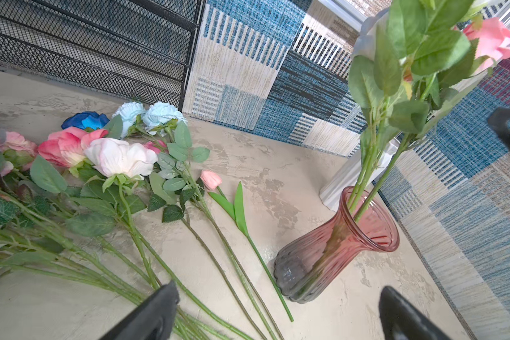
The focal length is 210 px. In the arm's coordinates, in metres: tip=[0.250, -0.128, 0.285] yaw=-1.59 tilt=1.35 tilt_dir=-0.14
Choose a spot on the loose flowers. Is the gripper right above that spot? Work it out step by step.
Loose flowers: pixel (122, 158)
Where the gripper would land: below the image
Offset right in the image ≈ -0.172 m
Offset up in the image ≈ 0.216 m
Image right, in the arm's axes = (cos(yaw), sin(yaw)) = (cos(-1.59), sin(-1.59)) = (-0.019, -1.000)
Image up, in the arm's axes = (-sin(yaw), cos(yaw)) = (1.000, -0.019)
Move = offset right · image right + offset up · image up = -0.172 · (-0.019, -1.000) + 0.216 · (1.000, -0.019) = (0.219, 0.168) m
New position = tip + move = (0.250, -0.128) + (0.219, 0.168) = (0.469, 0.040) m
Distance to move = √(0.219² + 0.168²) = 0.276 m
Lined up (within 0.02 m)? 0.276 ≥ 0.02, so no
